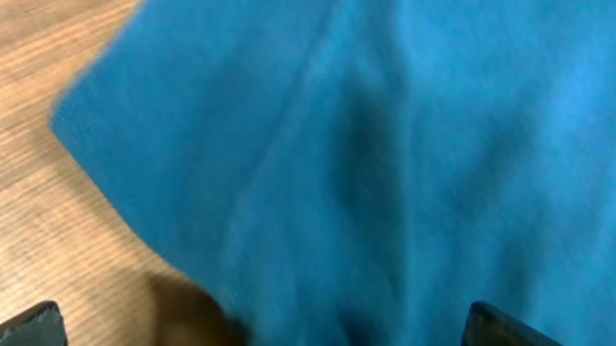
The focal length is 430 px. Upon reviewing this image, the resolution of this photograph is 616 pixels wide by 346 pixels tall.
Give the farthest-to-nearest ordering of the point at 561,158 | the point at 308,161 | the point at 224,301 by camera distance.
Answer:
1. the point at 561,158
2. the point at 308,161
3. the point at 224,301

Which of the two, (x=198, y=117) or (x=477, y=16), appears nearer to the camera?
(x=198, y=117)

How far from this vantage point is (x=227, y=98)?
14.1cm

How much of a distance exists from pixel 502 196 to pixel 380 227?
4.9 cm

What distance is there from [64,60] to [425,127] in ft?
0.409

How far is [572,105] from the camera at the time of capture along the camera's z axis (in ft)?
0.599

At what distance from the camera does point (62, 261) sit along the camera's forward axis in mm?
115

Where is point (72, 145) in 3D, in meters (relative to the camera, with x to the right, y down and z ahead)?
(-0.070, -0.008, 0.121)

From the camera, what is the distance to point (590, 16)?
0.665 feet

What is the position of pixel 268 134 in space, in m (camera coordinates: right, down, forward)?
(-0.013, -0.013, 0.142)

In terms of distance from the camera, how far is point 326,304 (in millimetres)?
131

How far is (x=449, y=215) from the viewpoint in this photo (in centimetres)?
15.3

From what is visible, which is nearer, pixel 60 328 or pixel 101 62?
pixel 60 328

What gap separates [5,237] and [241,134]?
0.244ft

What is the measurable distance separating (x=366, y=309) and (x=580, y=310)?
0.265 feet

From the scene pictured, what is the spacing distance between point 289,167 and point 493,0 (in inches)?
4.74

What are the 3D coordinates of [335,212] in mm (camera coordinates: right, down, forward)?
(9, 13, 141)

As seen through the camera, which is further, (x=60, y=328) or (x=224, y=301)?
(x=224, y=301)

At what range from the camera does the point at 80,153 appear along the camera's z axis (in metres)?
0.121

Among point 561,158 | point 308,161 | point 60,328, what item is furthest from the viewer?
point 561,158

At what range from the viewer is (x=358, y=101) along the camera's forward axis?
15.4cm

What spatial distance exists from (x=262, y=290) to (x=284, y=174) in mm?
37

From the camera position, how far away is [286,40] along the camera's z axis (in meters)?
0.153
